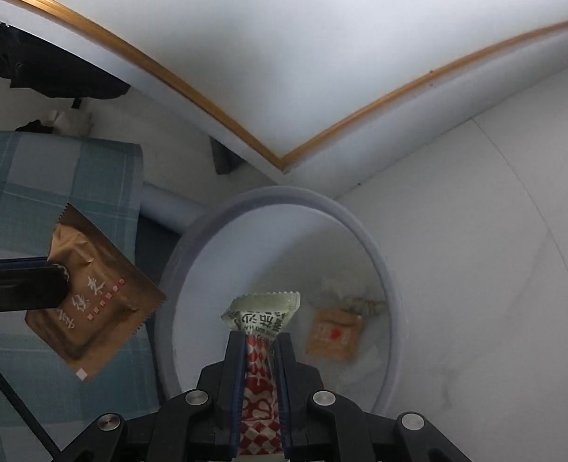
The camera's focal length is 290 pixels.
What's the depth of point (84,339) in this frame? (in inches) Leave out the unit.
3.9

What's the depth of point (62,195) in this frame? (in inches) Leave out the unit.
8.8

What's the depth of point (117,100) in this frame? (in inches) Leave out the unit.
46.3

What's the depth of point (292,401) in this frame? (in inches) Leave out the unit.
2.9

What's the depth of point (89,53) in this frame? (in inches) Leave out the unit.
5.5

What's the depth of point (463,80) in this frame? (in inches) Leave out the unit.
10.5

